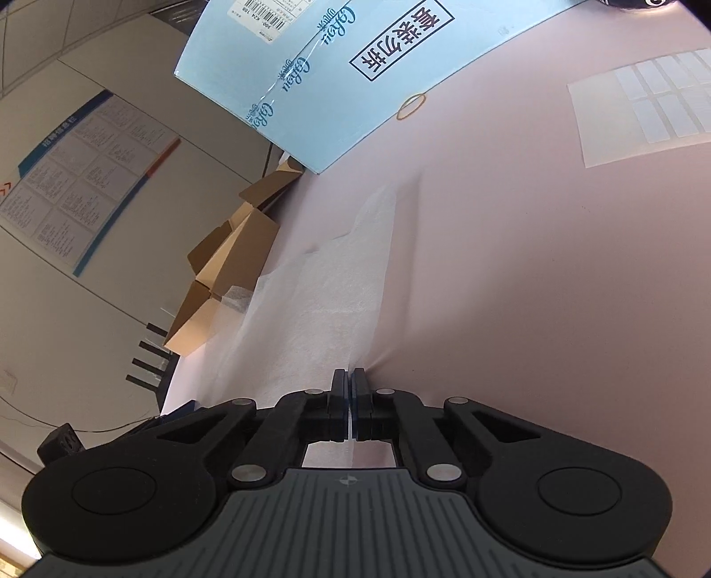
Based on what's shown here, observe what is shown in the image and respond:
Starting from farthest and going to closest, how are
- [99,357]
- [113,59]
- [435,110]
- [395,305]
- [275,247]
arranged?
[113,59], [99,357], [275,247], [435,110], [395,305]

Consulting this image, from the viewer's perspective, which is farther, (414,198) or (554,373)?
(414,198)

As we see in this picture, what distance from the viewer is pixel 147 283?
1.500 m

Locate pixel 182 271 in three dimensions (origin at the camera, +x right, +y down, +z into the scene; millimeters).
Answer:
(-878, -141, 1655)

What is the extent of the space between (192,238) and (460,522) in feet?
6.442

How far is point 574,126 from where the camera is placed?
128mm

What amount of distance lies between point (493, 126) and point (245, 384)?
11.11 inches

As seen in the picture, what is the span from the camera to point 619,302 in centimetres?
8.3

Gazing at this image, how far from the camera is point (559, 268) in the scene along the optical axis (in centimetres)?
10.9

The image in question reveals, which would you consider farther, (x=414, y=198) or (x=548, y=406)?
(x=414, y=198)

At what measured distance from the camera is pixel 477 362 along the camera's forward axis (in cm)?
12.1

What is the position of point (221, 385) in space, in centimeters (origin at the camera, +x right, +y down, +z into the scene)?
(-13.0, 9.3, 32.7)

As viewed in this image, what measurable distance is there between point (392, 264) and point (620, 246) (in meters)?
0.134

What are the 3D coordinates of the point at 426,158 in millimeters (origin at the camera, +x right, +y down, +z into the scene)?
(64, -108, 239)

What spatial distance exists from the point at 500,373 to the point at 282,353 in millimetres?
174

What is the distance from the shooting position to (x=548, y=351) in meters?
0.098

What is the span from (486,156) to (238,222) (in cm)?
63.8

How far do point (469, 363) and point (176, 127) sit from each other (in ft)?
7.866

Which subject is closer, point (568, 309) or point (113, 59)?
point (568, 309)

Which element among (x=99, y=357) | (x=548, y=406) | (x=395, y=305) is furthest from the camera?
(x=99, y=357)

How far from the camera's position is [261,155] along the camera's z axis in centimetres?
230.0

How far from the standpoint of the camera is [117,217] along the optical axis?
1.455 m

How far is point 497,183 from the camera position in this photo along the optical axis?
0.161m
